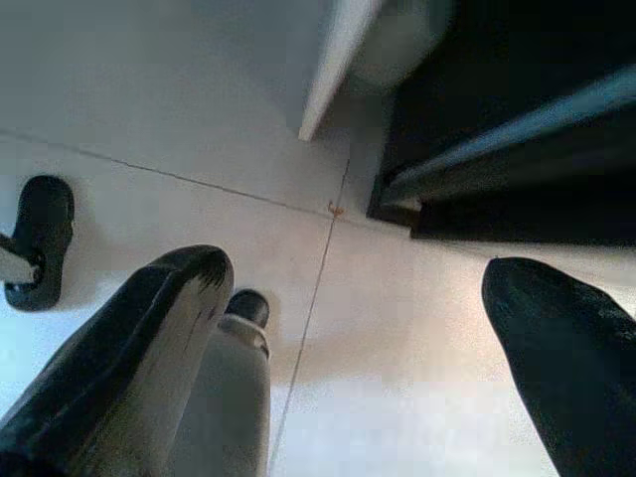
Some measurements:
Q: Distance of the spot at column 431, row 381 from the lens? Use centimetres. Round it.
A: 65 centimetres
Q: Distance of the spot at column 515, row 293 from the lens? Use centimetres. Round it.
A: 9 centimetres
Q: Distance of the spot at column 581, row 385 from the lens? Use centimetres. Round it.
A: 7 centimetres
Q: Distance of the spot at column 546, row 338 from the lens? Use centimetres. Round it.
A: 8 centimetres
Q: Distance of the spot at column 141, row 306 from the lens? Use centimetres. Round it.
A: 7 centimetres
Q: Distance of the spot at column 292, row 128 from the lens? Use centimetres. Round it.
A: 62 centimetres
